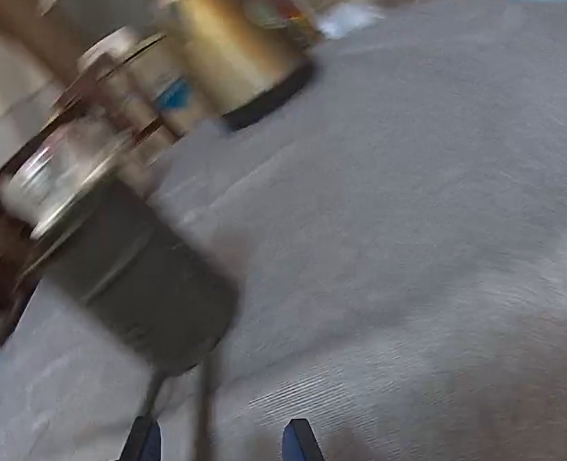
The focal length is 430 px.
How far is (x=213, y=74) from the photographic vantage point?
1.631 feet

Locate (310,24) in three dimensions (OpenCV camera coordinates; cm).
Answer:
(34.6, -215.0, 410.9)

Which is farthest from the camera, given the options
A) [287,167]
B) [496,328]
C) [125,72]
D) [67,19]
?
[67,19]

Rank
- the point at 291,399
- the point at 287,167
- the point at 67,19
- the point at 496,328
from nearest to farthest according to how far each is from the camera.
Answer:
the point at 496,328, the point at 291,399, the point at 287,167, the point at 67,19

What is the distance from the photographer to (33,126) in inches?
80.32

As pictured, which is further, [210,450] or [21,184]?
[21,184]

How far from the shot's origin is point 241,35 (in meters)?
0.476

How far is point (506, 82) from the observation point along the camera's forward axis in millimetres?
255

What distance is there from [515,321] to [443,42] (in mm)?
334

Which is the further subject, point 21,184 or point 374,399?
point 21,184

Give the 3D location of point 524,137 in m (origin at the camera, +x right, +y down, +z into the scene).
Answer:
(0.131, -0.056, 0.205)

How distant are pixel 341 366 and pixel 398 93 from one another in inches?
10.09

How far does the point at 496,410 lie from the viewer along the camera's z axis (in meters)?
0.115

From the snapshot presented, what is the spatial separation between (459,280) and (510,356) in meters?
0.044

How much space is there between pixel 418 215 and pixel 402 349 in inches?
3.15

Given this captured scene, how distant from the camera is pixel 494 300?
0.481 feet

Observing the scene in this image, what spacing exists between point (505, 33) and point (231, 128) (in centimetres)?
35.8

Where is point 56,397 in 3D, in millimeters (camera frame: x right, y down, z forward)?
(-185, 132, 296)

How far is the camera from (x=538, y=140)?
0.646 ft

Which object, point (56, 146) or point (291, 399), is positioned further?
point (56, 146)

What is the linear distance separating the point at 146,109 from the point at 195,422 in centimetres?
166.3

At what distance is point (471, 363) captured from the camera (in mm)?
134

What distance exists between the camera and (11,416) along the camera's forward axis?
1.072 ft
